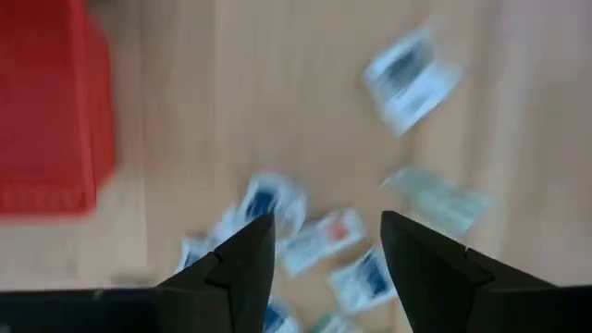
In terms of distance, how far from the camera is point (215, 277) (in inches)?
2.42

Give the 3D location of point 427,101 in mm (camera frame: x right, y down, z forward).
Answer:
(93, -49, 215)

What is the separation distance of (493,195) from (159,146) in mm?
254

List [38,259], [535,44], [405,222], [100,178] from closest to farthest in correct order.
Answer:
[405,222], [100,178], [38,259], [535,44]

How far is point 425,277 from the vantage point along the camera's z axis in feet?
0.25

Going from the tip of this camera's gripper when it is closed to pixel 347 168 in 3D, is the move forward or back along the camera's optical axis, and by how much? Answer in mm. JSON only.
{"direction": "forward", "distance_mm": 108}

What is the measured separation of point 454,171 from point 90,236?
266mm

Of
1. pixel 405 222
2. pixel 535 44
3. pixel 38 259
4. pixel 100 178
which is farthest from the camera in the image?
pixel 535 44

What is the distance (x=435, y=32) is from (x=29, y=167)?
28.3cm

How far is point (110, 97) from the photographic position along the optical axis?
0.611 feet

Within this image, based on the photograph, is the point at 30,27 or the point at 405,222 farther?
the point at 30,27

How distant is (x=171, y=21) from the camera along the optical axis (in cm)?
18.5

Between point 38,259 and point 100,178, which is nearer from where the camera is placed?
point 100,178

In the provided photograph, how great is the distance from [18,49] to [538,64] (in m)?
0.35

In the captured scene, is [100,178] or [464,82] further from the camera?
[464,82]

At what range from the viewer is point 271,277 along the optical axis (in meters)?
0.09

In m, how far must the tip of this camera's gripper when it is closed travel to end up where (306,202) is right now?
0.11

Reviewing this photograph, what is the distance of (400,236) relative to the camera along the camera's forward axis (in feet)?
0.29

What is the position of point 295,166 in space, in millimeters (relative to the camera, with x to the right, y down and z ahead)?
(-2, -2, 212)

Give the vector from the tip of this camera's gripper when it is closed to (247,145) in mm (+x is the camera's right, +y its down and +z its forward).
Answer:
(-45, -35, 95)

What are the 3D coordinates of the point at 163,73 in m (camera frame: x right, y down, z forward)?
(-0.086, -0.061, 0.190)

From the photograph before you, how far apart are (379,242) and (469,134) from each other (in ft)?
0.35

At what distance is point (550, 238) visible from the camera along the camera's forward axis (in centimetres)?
25.2

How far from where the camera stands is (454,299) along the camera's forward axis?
6.3 cm

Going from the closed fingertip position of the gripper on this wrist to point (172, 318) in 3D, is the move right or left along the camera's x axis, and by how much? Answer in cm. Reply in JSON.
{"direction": "left", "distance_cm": 2.7}

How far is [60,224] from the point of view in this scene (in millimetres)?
198

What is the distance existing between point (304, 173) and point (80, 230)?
0.16m
